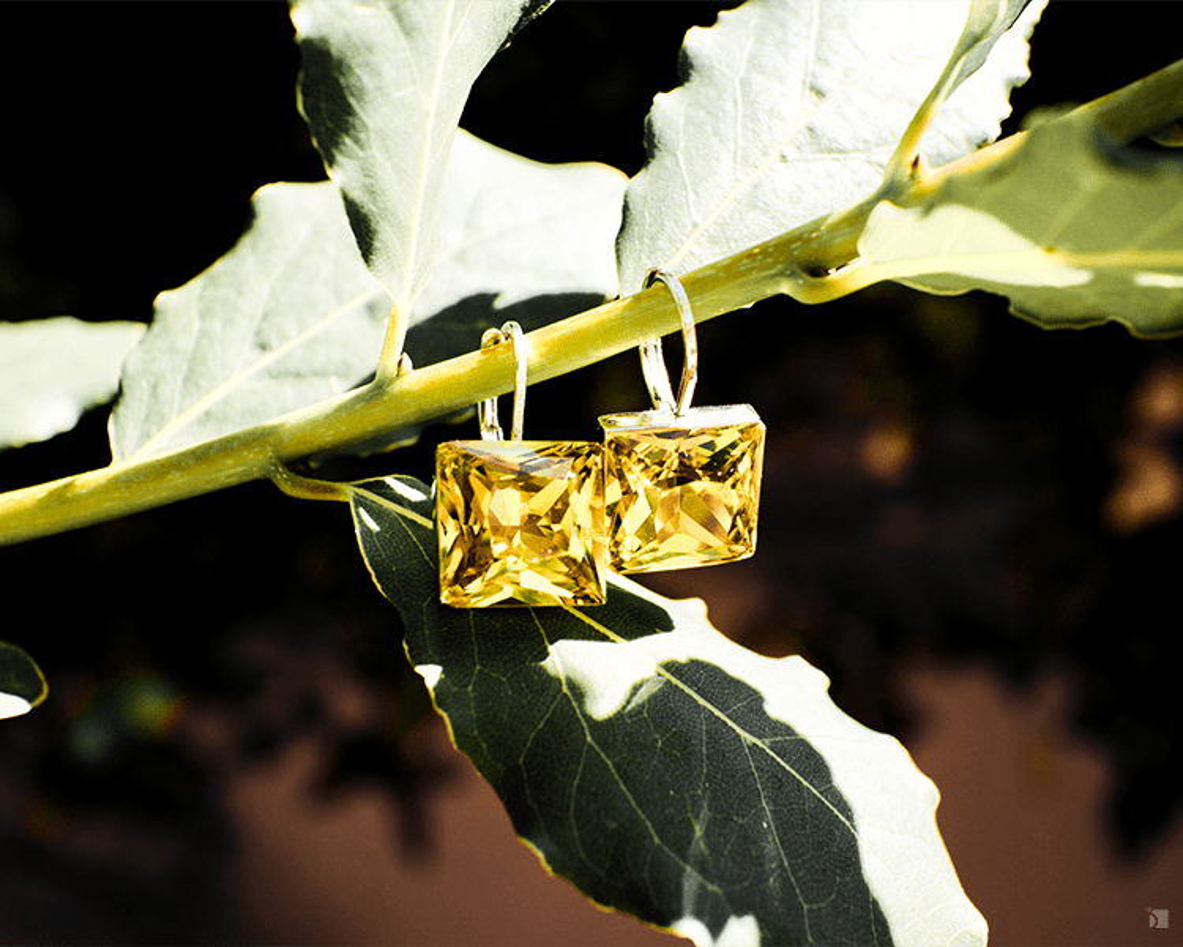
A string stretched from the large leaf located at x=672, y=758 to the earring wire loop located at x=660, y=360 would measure 30 millimetres.
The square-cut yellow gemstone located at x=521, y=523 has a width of 13 millimetres.
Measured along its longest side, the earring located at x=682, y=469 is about 21 millimetres.
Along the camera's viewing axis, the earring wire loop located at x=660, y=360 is 88 millimetres out.
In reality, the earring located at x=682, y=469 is 11 millimetres wide.
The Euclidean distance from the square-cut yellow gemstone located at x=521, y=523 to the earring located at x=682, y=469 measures 12 millimetres.
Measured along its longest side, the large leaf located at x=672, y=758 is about 53 millimetres.
